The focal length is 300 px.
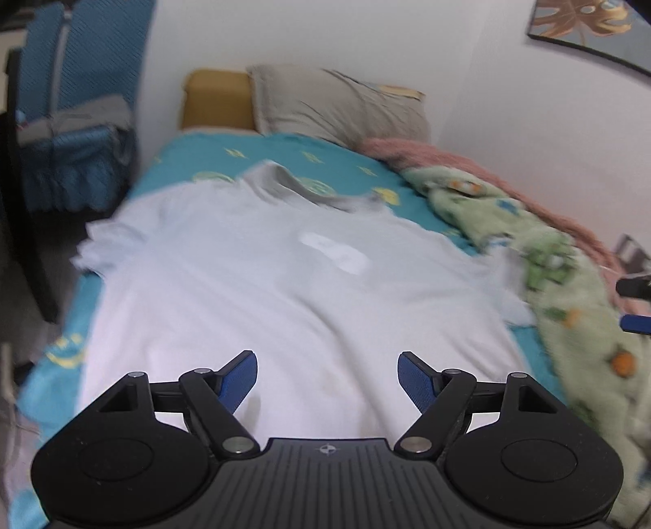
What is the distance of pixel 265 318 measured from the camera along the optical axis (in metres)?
0.280

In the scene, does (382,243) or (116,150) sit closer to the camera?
(382,243)

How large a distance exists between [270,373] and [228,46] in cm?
109.5

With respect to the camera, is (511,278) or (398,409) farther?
(511,278)

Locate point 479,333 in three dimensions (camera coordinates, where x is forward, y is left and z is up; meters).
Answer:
(0.363, -0.199, -0.066)

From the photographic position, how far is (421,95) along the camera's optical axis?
1039 millimetres

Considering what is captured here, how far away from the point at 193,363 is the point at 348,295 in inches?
6.81

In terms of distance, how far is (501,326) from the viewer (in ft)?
1.307

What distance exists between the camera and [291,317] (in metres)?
0.288

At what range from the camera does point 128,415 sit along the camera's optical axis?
0.062m

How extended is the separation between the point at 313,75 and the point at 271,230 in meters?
0.734

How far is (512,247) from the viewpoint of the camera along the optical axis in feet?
1.835

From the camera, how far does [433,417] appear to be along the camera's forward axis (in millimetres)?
70

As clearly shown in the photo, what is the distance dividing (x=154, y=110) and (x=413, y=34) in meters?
1.057

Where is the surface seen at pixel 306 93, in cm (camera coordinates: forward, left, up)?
(80.2, 6.8, 59.0)

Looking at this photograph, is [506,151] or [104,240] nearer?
[104,240]

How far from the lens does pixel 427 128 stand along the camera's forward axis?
1.038m

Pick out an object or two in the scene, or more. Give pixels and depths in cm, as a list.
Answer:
- pink fleece (468,163): 75.0 cm
- grey pillow (338,106): 84.3 cm
- teal bed sheet (228,155): 61.6 cm
- white T-shirt (261,285): 31.2 cm
- green cartoon blanket (570,285): 43.4 cm
